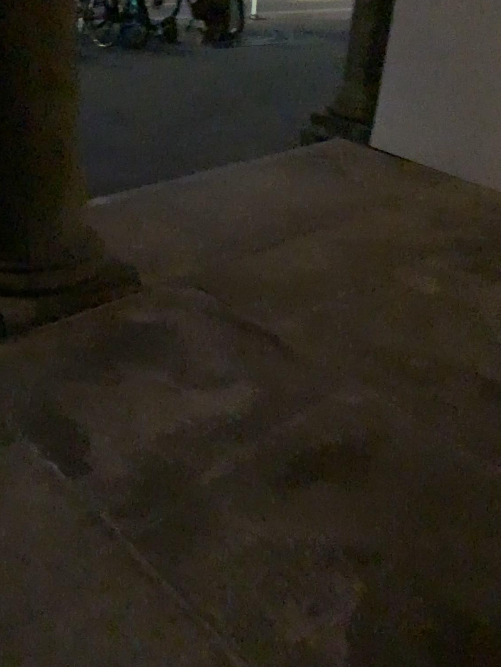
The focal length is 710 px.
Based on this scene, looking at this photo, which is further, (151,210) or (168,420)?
(151,210)

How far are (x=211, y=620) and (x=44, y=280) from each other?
57.4 inches

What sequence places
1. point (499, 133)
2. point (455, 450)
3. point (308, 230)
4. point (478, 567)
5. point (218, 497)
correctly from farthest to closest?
1. point (499, 133)
2. point (308, 230)
3. point (455, 450)
4. point (218, 497)
5. point (478, 567)

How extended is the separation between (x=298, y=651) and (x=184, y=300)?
1.56 meters

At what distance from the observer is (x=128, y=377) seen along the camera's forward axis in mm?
2371

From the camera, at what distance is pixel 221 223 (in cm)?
351

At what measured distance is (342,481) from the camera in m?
2.03

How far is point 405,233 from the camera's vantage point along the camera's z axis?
3.55m

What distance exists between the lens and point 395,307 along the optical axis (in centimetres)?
291

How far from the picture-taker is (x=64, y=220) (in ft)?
8.52

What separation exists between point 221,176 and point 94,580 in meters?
2.83

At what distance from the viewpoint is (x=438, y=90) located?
4.17 m

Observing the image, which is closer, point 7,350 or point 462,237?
point 7,350

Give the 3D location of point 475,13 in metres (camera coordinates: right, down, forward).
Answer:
(1.23, -1.75, 3.86)

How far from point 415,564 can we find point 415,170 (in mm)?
3090

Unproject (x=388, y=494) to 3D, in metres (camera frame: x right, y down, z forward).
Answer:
(0.39, 0.45, 2.00)

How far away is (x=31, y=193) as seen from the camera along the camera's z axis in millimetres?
2451

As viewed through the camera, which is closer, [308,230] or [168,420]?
[168,420]

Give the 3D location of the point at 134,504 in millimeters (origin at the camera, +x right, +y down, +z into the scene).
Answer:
(-308, 456, 1889)

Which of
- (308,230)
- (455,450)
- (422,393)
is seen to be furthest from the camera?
(308,230)

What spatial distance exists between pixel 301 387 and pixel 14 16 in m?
1.47

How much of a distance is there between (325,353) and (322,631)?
1.16 metres

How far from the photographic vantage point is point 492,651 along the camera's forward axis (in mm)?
1600
